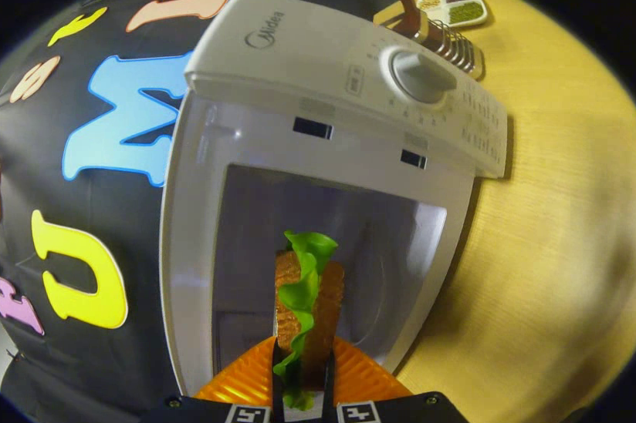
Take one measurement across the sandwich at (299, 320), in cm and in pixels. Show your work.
Actual size ≈ 3.2 cm
Edge pixels: (275, 319), (337, 322)
Apparent size = sqrt((337 - 275)^2 + (322 - 319)^2) = 62 px
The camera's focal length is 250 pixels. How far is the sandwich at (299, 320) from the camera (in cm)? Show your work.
Depth = focal length * actual size / apparent size = 250 * 3.2 / 62 = 12.9 cm
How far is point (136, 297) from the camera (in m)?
0.429
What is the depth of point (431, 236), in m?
0.195
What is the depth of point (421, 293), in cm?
20.2
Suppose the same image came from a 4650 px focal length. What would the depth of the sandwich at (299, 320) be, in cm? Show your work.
Depth = focal length * actual size / apparent size = 4650 * 3.2 / 62 = 240.0 cm
